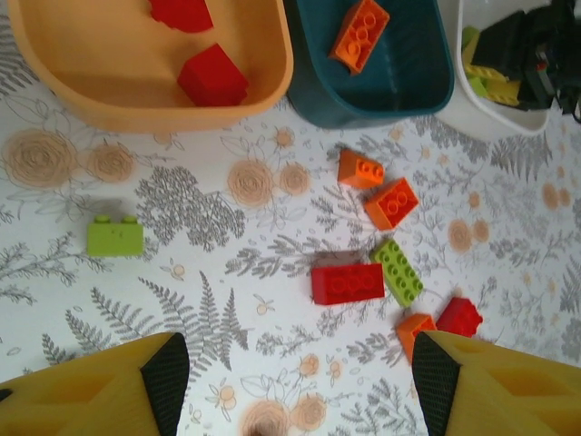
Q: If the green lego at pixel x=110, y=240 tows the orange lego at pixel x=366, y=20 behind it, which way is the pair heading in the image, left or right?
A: Left
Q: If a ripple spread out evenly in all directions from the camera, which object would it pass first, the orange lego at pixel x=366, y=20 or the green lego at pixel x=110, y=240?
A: The green lego
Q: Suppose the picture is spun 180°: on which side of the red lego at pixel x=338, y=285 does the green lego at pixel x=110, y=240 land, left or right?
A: Right
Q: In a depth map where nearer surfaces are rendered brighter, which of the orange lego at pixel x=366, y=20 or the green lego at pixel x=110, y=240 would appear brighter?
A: The green lego
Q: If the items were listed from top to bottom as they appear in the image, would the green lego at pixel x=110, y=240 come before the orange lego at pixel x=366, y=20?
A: No
